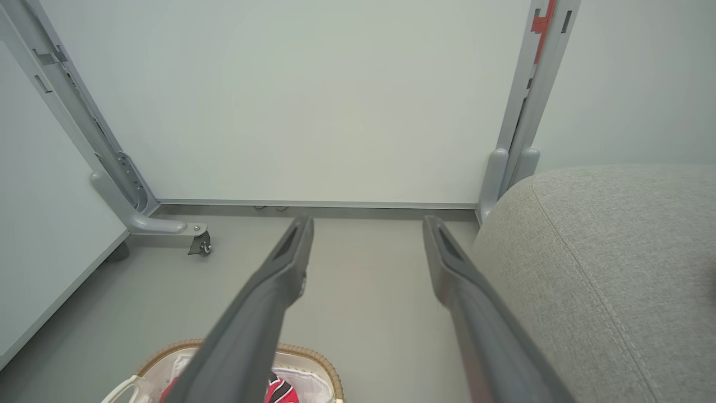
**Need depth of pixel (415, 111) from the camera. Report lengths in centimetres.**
Roughly 58.6 centimetres from the viewpoint.

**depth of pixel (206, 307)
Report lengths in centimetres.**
About 61.5 centimetres.

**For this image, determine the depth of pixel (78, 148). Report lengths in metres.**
Around 0.586 metres.

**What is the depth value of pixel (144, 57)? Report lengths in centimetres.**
Looks like 57.0 centimetres.

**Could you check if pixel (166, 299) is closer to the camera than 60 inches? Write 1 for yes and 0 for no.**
1

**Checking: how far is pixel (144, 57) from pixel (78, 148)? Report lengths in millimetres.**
250 millimetres

